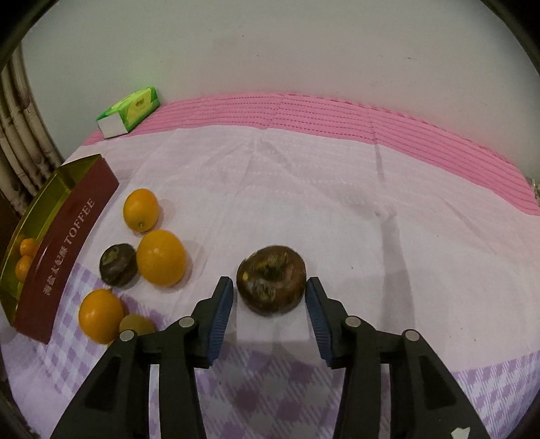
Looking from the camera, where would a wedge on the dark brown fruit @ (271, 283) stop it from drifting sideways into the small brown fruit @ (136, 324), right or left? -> left
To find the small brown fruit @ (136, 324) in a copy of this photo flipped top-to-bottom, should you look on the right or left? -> left
